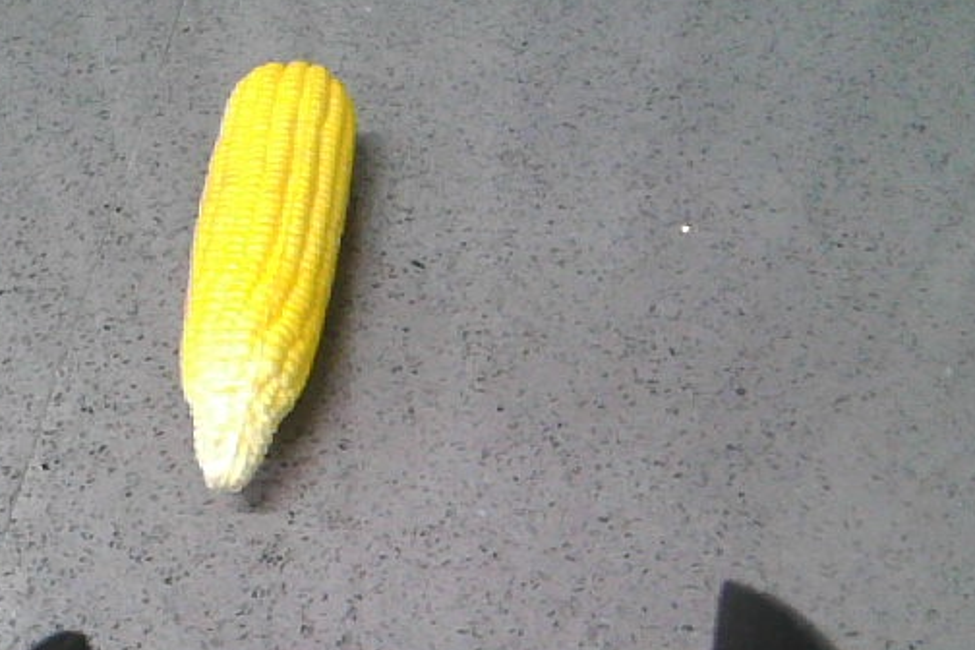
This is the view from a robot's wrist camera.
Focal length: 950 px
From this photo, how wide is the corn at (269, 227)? 0.045 metres
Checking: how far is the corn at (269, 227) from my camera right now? 0.311 metres
